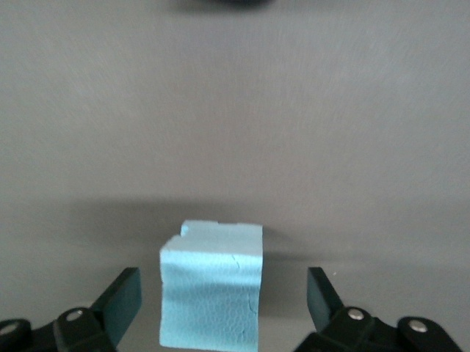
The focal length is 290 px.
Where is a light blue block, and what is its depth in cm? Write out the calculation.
Pixel: (211, 264)
Endpoints: (163, 283), (259, 288)
Span in the image = sqrt((259 - 163)^2 + (288 - 283)^2) = 96 px
Actual span: about 5.2 cm
Distance from the camera = focal length * actual span / span in the image = 290 * 5.2 / 96 = 15.7 cm
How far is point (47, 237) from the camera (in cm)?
22.7
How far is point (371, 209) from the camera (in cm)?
21.4
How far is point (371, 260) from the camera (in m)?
0.219
